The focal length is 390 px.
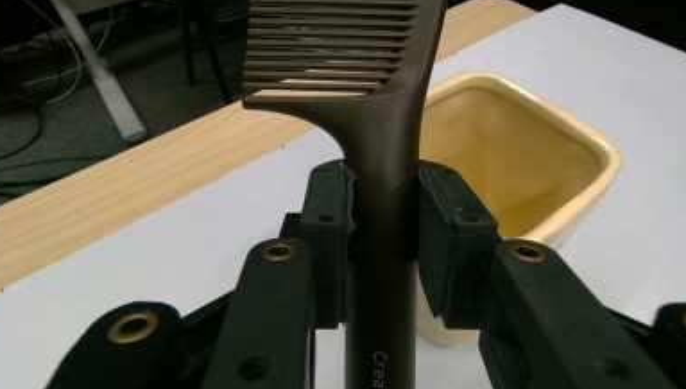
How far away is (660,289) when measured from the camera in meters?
0.230

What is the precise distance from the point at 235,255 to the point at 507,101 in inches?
7.17

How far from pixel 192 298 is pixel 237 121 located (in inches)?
7.30

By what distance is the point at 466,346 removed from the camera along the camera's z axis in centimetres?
21.1

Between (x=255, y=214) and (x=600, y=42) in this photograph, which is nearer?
(x=255, y=214)

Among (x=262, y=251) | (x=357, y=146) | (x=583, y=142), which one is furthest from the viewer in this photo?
(x=583, y=142)

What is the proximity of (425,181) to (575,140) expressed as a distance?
10.6cm

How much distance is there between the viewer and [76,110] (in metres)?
1.348

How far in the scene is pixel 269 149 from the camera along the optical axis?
0.340 metres

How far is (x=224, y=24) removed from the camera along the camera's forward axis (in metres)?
0.915

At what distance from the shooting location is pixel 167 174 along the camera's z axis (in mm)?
324

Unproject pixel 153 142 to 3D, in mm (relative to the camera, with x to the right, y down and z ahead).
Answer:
(-168, -46, 348)

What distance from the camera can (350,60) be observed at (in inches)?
3.83

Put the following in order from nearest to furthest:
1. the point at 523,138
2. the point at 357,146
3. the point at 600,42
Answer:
the point at 357,146
the point at 523,138
the point at 600,42

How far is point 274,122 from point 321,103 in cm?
27.7

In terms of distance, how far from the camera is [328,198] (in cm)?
8.7

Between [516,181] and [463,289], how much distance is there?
0.475ft

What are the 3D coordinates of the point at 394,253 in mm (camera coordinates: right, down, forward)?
(13, 15, 98)

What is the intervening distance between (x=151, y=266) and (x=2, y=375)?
3.35 inches

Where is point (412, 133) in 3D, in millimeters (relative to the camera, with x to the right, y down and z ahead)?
(18, -16, 99)

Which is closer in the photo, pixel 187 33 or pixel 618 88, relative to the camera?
pixel 618 88

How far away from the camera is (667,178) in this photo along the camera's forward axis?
285 mm

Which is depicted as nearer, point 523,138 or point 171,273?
point 523,138
